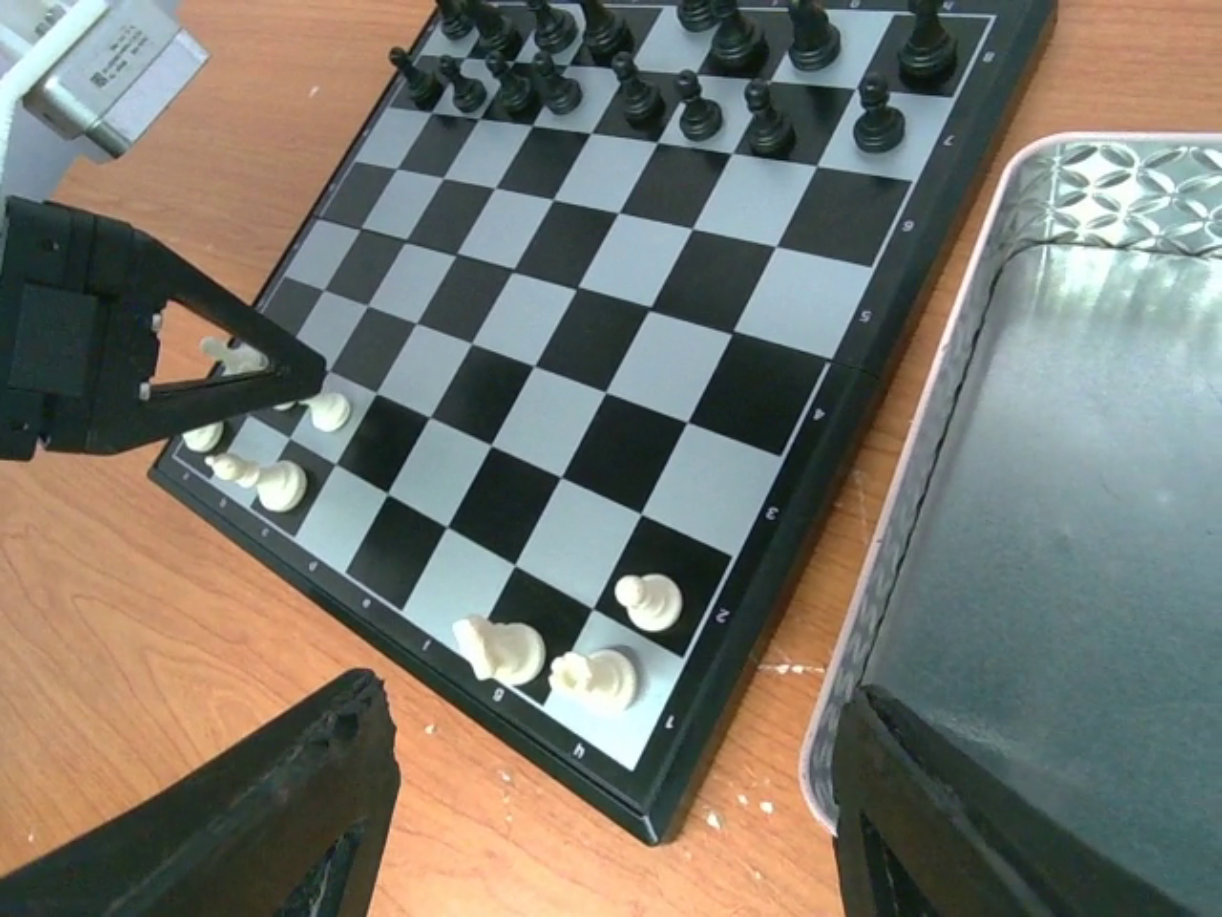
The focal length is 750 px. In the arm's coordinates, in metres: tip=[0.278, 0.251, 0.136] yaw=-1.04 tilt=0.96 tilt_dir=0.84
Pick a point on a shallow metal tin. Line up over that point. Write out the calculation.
Shallow metal tin: pixel (1100, 220)
Spot straight below the gripper: (809, 747)
Gap right in the picture: about 0.095 m
Gap up in the picture: about 0.128 m
Picture right, in the arm's axes = (cos(yaw), sin(yaw)) = (cos(-1.04), sin(-1.04)) = (0.506, -0.862)
Picture up, in the arm's axes = (-sin(yaw), cos(yaw)) = (0.862, 0.506)
Move = gap right * picture right + gap up * picture up = 0.095 * (0.506, -0.862) + 0.128 * (0.862, 0.506) = (0.158, -0.017) m
Target = tip + move = (0.278, 0.251) + (0.158, -0.017) = (0.436, 0.234) m
Length of the move = sqrt(0.158^2 + (-0.017)^2) = 0.159 m
Lined up to begin with (within 0.02 m)? 0.159 >= 0.02, so no
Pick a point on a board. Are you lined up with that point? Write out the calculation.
Board: pixel (608, 339)
Spot straight below the gripper: (809, 747)
Gap right in the picture: about -0.050 m
Gap up in the picture: about 0.129 m
Picture right, in the arm's axes = (cos(yaw), sin(yaw)) = (cos(-1.04), sin(-1.04)) = (0.506, -0.862)
Picture up, in the arm's axes = (-sin(yaw), cos(yaw)) = (0.862, 0.506)
Move = gap right * picture right + gap up * picture up = -0.050 * (0.506, -0.862) + 0.129 * (0.862, 0.506) = (0.086, 0.108) m
Target = tip + move = (0.278, 0.251) + (0.086, 0.108) = (0.364, 0.359) m
Length of the move = sqrt(0.086^2 + 0.108^2) = 0.138 m
Lined up (within 0.02 m)? 0.138 >= 0.02, so no
